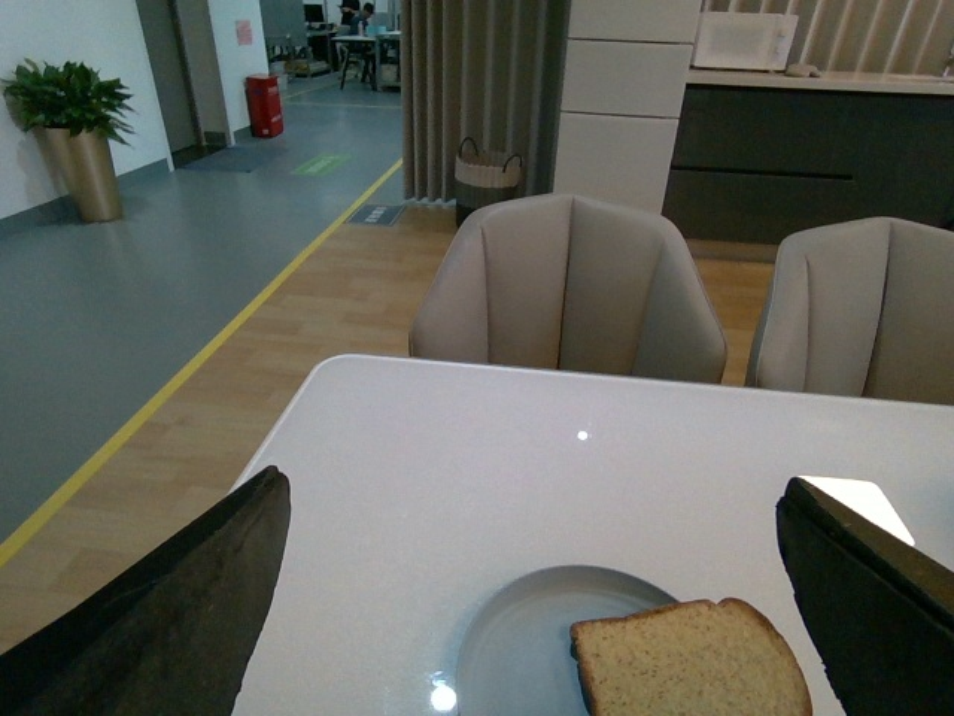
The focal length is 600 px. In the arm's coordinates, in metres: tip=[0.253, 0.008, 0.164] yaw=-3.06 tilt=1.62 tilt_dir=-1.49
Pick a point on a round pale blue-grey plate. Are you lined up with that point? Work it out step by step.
Round pale blue-grey plate: at (515, 657)
Going straight down, the gripper lands: below the picture
Error right in the picture ≈ 0.030 m
Error up in the picture ≈ 0.215 m
Picture right, in the arm's axes = (cos(yaw), sin(yaw)) = (cos(-3.06), sin(-3.06)) = (-0.997, -0.082)
Picture up, in the arm's axes = (-sin(yaw), cos(yaw)) = (0.082, -0.997)
Move = error right * picture right + error up * picture up = 0.030 * (-0.997, -0.082) + 0.215 * (0.082, -0.997) = (-0.012, -0.217) m
Goal = tip + move = (0.253, 0.008) + (-0.012, -0.217) = (0.241, -0.209) m
Distance to move = sqrt((-0.012)^2 + (-0.217)^2) = 0.217 m
Lined up (within 0.02 m)? 0.217 >= 0.02, so no
